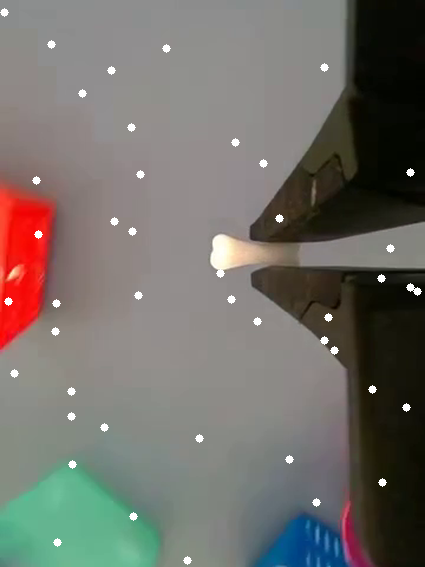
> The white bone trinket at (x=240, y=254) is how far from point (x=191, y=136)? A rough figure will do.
around 15 centimeters
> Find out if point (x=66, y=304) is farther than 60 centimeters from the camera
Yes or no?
no
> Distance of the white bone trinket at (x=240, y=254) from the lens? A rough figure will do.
around 9 centimeters
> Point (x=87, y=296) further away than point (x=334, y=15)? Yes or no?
yes
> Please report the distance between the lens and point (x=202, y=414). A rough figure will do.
around 27 centimeters
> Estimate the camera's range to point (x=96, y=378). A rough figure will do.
around 29 centimeters
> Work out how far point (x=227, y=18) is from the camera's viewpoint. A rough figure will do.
around 20 centimeters
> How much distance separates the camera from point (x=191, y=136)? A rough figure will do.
around 22 centimeters
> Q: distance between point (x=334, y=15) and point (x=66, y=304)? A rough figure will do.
around 24 centimeters
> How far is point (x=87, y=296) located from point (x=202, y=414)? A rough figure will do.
around 12 centimeters
